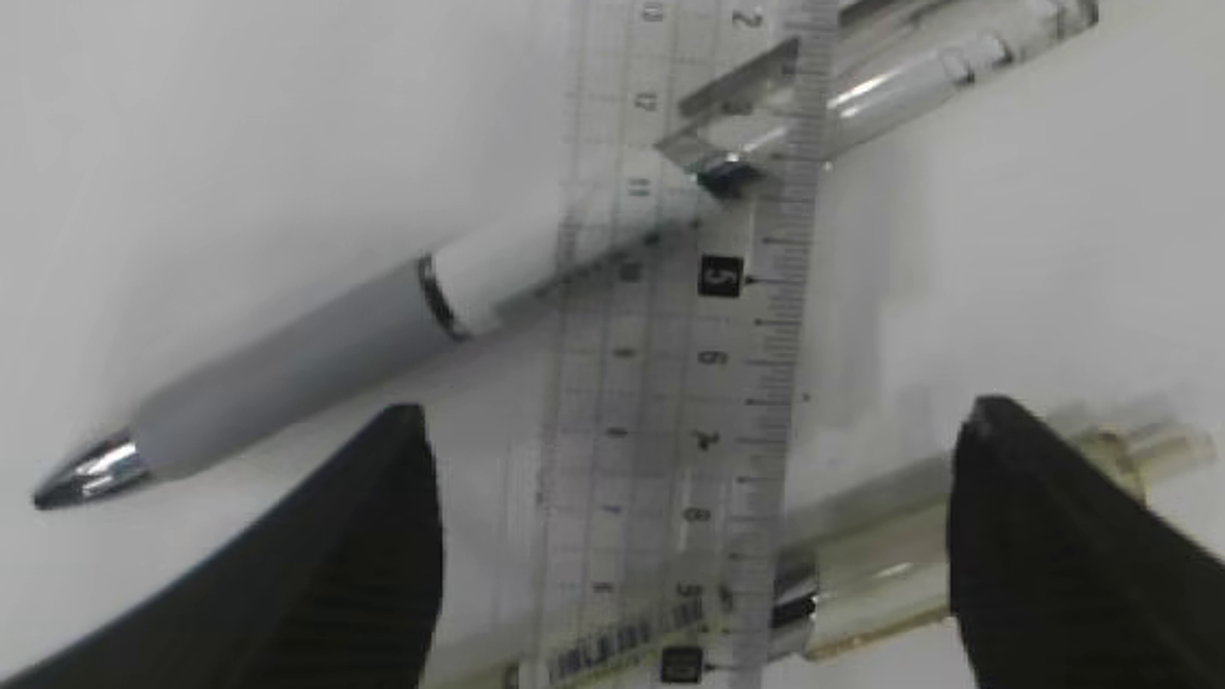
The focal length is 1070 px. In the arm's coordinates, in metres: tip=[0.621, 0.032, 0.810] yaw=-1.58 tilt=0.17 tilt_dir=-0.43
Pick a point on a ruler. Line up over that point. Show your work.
Ruler: pixel (698, 227)
Where the gripper would land: (681, 375)
Gap right in the picture ≈ 0.002 m
Gap up in the picture ≈ 0.020 m
Picture right, in the arm's axes = (cos(yaw), sin(yaw)) = (cos(-1.58), sin(-1.58)) = (-0.009, -1.000)
Picture up, in the arm's axes = (-sin(yaw), cos(yaw)) = (1.000, -0.009)
Move = gap right × picture right + gap up × picture up = 0.002 × (-0.009, -1.000) + 0.020 × (1.000, -0.009) = (0.020, -0.002) m
Goal = tip + move = (0.621, 0.032) + (0.020, -0.002) = (0.641, 0.030) m
Distance to move = √(0.020² + (-0.002)²) = 0.02010 m
Lined up before moving (within 0.02 m)? 0.02010 ≥ 0.02, so no
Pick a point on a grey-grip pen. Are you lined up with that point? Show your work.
Grey-grip pen: pixel (502, 282)
Where the gripper would land: (681, 375)
Gap right in the picture ≈ -0.022 m
Gap up in the picture ≈ 0.015 m
Picture right, in the arm's axes = (cos(yaw), sin(yaw)) = (cos(-1.58), sin(-1.58)) = (-0.009, -1.000)
Picture up, in the arm's axes = (-sin(yaw), cos(yaw)) = (1.000, -0.009)
Move = gap right × picture right + gap up × picture up = -0.022 × (-0.009, -1.000) + 0.015 × (1.000, -0.009) = (0.015, 0.022) m
Goal = tip + move = (0.621, 0.032) + (0.015, 0.022) = (0.636, 0.054) m
Distance to move = √(0.015² + 0.022²) = 0.027 m
Lined up (within 0.02 m)? 0.027 ≥ 0.02, so no
